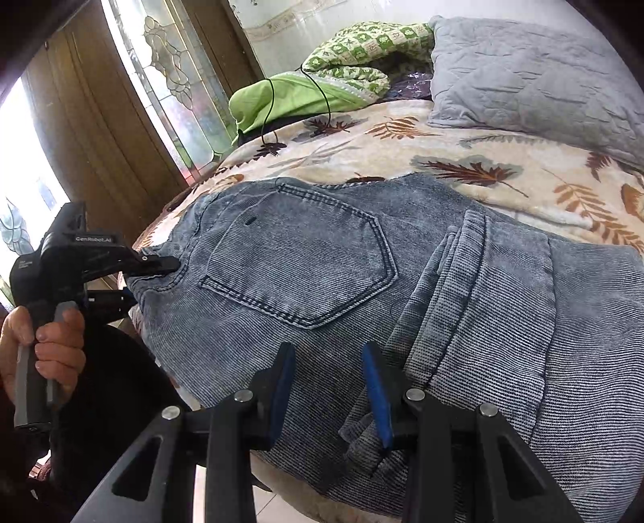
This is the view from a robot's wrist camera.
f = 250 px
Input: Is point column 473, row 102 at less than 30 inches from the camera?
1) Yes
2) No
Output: 1
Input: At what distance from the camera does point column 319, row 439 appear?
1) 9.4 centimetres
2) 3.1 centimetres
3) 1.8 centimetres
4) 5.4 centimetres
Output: 1
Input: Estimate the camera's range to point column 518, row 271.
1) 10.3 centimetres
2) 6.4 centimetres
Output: 1
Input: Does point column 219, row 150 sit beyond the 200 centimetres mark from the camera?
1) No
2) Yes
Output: 1
